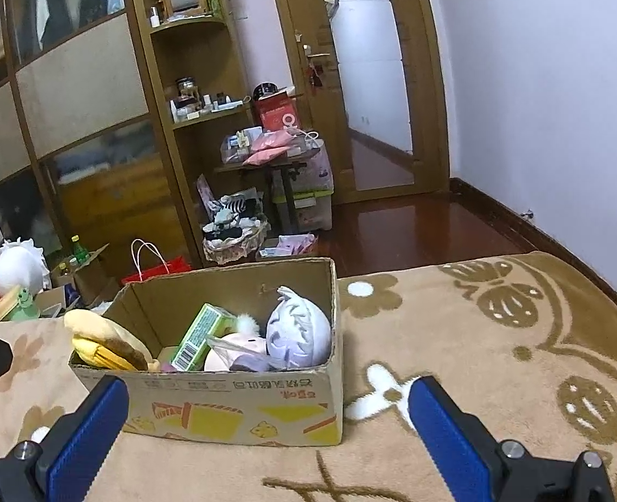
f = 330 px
Q1. Of the green carton at (203, 337) and the white plush at (19, 267), which lies nearer to the camera?
A1. The green carton

Q2. Of the yellow plush at (103, 337) and the tan flowered blanket at (460, 356), which lies nearer to the camera?
A2. The yellow plush

Q3. Of the lilac-haired doll at (297, 329) and point (261, 18), which lies nearer to the camera?
A3. The lilac-haired doll at (297, 329)

Q4. Of the cardboard box at (238, 405) and point (213, 257), which lies nearer to the camera?
A4. The cardboard box at (238, 405)

